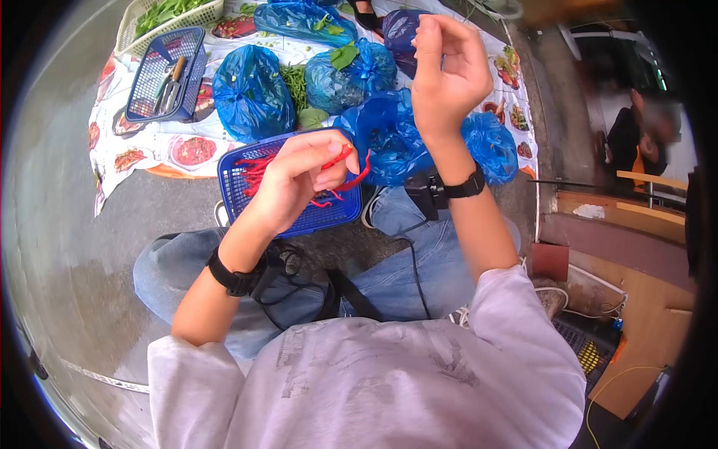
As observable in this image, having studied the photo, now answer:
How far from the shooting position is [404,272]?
454mm

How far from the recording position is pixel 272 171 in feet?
0.653

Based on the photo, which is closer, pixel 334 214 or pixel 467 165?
pixel 467 165

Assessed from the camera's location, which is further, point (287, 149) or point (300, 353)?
point (300, 353)

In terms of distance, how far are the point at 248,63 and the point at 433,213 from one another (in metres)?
0.654

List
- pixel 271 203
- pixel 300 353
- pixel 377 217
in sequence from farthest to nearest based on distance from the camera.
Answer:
pixel 377 217 → pixel 300 353 → pixel 271 203

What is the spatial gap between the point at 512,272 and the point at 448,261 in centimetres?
16.5

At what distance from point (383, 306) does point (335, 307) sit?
100 mm

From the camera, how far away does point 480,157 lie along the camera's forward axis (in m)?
0.827

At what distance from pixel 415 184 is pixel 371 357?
21.3 centimetres

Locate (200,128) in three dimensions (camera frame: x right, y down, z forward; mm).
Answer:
(-503, -319, 593)

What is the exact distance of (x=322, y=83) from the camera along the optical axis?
0.601 meters

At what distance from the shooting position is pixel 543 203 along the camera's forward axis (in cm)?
113.5

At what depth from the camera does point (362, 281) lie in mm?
505

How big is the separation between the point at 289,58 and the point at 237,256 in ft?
2.465

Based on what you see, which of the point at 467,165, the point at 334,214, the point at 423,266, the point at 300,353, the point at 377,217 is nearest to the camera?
the point at 467,165

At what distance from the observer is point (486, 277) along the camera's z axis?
275 millimetres

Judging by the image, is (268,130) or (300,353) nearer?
(300,353)

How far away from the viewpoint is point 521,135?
105.1 cm

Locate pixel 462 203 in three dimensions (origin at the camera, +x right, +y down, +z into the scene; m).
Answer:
(0.140, -0.027, 0.266)

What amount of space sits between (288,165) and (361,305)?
0.354 metres

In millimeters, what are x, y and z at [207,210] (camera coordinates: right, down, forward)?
(-477, -46, 655)

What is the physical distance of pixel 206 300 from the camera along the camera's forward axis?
220 millimetres
